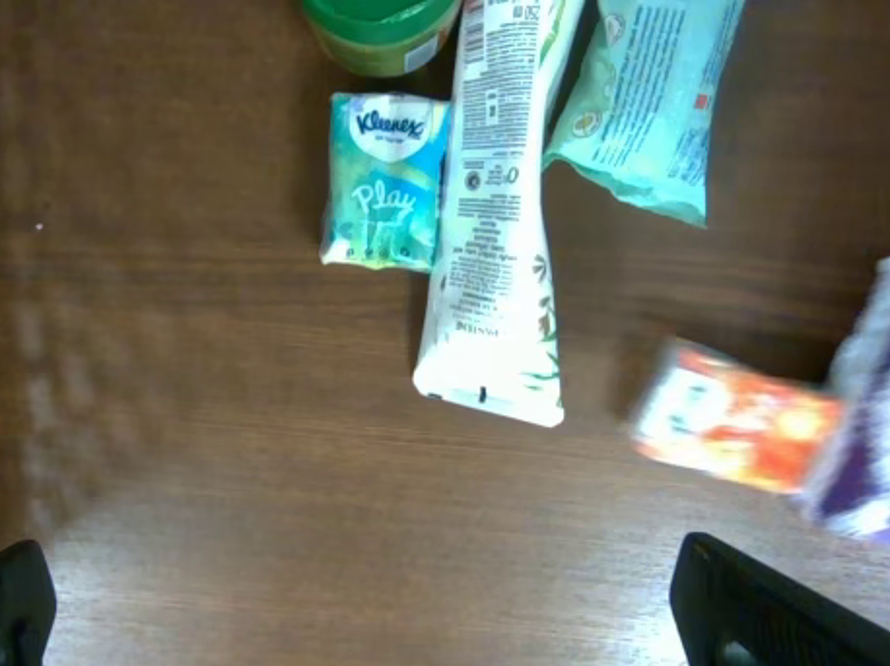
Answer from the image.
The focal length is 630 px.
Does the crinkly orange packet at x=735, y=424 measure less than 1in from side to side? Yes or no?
No.
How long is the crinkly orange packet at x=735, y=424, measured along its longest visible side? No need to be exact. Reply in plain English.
Maybe 3in.
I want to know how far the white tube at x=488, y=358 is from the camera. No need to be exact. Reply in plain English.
Estimated at 11in.
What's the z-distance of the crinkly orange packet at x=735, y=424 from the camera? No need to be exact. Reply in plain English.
Close to 11in.
